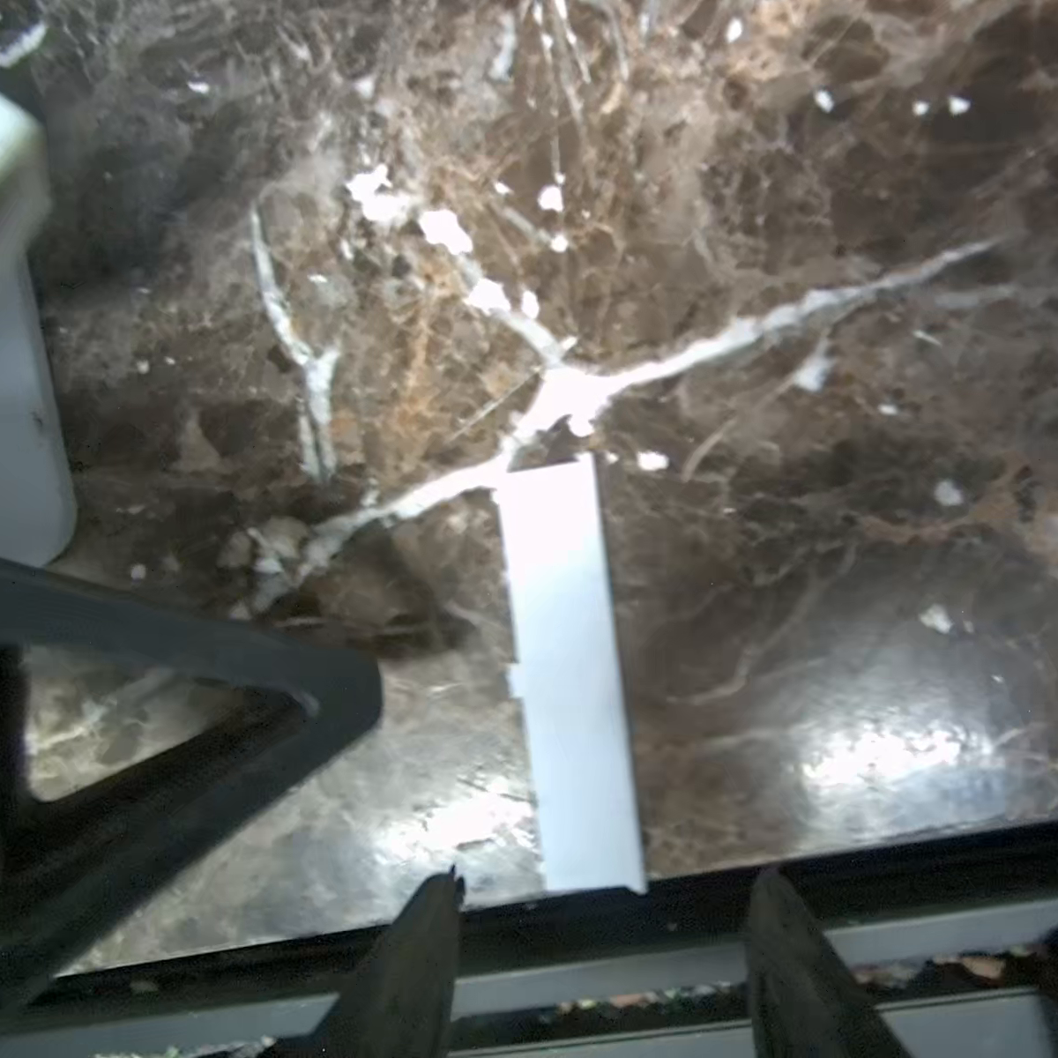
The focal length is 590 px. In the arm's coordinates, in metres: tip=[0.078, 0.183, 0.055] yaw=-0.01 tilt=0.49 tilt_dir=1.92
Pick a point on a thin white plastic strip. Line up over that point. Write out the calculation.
Thin white plastic strip: pixel (566, 674)
Where the gripper would land: (644, 767)
Gap right in the picture ≈ -0.019 m
Gap up in the picture ≈ 0.020 m
Picture right, in the arm's axes = (cos(yaw), sin(yaw)) = (cos(-0.01), sin(-0.01)) = (1.000, -0.010)
Picture up, in the arm's axes = (-sin(yaw), cos(yaw)) = (0.010, 1.000)
Move = gap right × picture right + gap up × picture up = -0.019 × (1.000, -0.010) + 0.020 × (0.010, 1.000) = (-0.019, 0.020) m
Goal = tip + move = (0.078, 0.183) + (-0.019, 0.020) = (0.059, 0.203) m
Length of the move = √((-0.019)² + 0.020²) = 0.028 m
Lined up already (within 0.02 m)? 0.028 ≥ 0.02, so no
